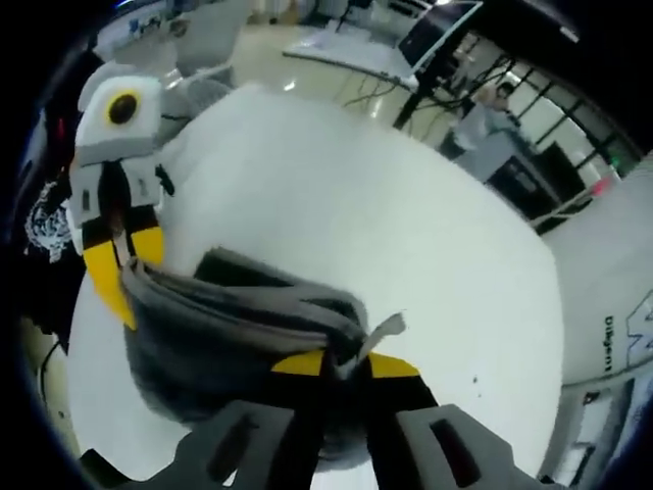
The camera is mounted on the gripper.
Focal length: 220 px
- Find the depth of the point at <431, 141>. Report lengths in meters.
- Around 2.047 meters.
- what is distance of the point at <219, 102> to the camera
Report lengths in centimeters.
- Around 30.8 centimeters.
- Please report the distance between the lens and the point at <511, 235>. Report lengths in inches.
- Around 17.7 inches.
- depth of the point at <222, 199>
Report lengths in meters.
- Around 0.239 meters.
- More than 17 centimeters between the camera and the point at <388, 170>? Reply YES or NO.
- YES.
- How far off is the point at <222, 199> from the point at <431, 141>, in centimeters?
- Around 246.9 centimeters.
